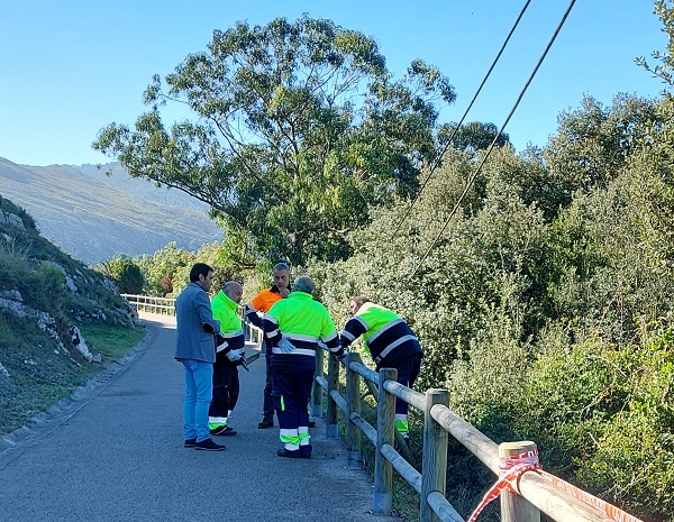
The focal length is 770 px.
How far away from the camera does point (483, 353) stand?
11.5 m

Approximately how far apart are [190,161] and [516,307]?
18.8m

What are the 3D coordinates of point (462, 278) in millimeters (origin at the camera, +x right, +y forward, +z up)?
(2422, 14969, -348)

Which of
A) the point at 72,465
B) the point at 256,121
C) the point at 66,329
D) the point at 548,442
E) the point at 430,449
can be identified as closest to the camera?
the point at 430,449

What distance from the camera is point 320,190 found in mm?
26547

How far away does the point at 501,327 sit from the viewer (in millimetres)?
12320

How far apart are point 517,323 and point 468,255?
2.55 meters

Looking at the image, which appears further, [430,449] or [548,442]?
[548,442]

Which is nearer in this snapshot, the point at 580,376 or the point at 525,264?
the point at 580,376

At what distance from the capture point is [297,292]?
26.3ft

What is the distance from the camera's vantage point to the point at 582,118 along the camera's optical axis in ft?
80.7

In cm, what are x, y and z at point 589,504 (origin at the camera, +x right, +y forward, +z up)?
(80, 245, -77)

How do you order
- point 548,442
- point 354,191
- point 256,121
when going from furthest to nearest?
point 256,121, point 354,191, point 548,442

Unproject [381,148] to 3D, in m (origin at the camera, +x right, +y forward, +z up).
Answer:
(1.51, 26.33, 3.82)

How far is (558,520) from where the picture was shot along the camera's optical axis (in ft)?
8.29

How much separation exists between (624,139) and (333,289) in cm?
1166

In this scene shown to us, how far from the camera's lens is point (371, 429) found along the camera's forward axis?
6828 millimetres

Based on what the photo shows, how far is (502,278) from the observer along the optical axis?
1459 centimetres

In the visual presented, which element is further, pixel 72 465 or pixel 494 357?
pixel 494 357

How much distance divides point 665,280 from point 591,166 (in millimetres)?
11566

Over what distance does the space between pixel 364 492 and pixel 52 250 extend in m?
22.0

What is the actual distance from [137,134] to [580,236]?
19.8 metres

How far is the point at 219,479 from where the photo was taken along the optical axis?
6973 millimetres
